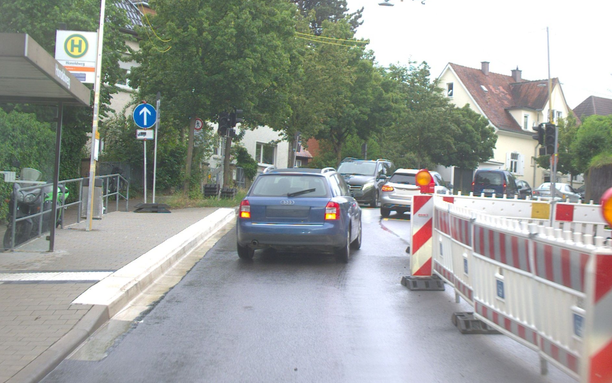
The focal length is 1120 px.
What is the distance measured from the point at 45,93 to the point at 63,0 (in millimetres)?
18213

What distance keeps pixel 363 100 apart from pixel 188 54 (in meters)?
22.6

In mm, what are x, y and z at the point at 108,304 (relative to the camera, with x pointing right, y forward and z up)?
(-1898, 10717, -1080)

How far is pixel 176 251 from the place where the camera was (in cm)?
1647

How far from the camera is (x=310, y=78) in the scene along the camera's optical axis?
41.4 m

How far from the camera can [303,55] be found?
3917cm

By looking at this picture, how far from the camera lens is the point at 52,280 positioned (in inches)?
486

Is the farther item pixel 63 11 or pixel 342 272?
pixel 63 11

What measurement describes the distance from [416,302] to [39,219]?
935 centimetres

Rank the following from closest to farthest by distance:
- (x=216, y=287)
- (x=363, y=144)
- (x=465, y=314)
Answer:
(x=465, y=314)
(x=216, y=287)
(x=363, y=144)

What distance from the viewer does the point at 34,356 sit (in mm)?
8442

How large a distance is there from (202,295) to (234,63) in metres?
19.2

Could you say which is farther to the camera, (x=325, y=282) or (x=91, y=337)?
(x=325, y=282)

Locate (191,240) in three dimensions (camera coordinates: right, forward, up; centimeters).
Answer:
(-190, 1847, -80)

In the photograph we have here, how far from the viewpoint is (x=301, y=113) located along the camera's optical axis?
42305mm

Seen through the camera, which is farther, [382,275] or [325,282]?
[325,282]

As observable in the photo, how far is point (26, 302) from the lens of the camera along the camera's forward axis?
1086 cm

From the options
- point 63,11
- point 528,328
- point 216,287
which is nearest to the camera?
point 528,328

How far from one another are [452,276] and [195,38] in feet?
62.0

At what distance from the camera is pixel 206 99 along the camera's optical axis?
1260 inches

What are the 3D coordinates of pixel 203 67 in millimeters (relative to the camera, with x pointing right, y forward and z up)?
(-2863, 31159, 3427)

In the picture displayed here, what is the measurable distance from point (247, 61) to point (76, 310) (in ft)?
71.6

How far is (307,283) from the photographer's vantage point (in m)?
14.3
